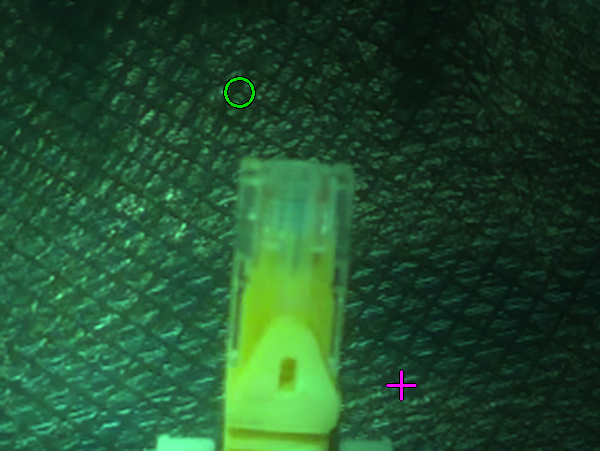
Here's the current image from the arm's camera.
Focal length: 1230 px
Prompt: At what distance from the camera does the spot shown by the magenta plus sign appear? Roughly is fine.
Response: 38 centimetres.

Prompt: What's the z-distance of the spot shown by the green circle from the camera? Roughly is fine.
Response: 40 centimetres.

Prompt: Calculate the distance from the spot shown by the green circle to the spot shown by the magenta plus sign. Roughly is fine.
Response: 11 centimetres.

